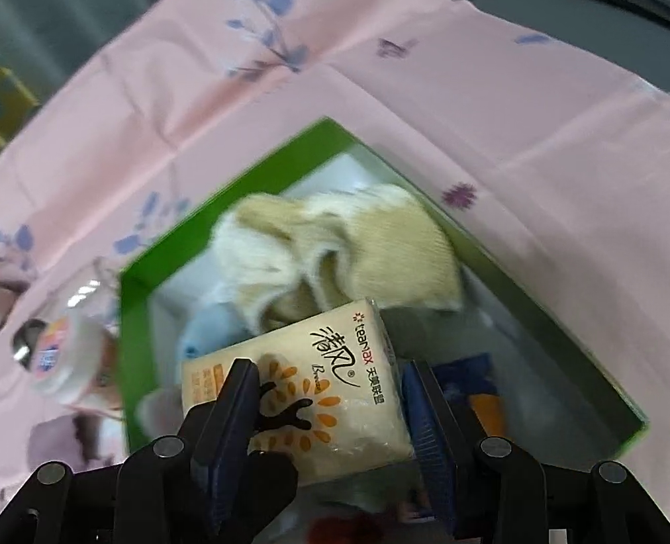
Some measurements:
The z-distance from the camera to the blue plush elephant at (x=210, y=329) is 19.9 cm.
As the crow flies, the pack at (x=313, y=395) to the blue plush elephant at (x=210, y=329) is 10.0 cm.
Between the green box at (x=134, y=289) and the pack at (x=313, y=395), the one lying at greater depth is the green box.
